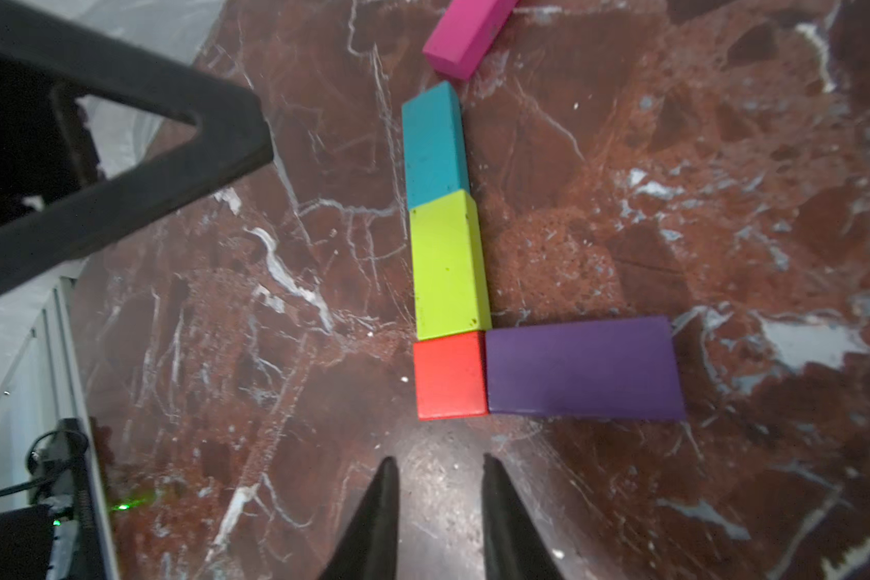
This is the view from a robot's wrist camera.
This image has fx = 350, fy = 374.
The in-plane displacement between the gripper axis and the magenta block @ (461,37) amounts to 1 centimetre to the right and 11 centimetres up.
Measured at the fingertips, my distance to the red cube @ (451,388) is 4 centimetres.
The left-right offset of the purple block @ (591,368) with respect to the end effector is 5 centimetres to the right.
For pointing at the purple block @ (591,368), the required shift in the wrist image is up.
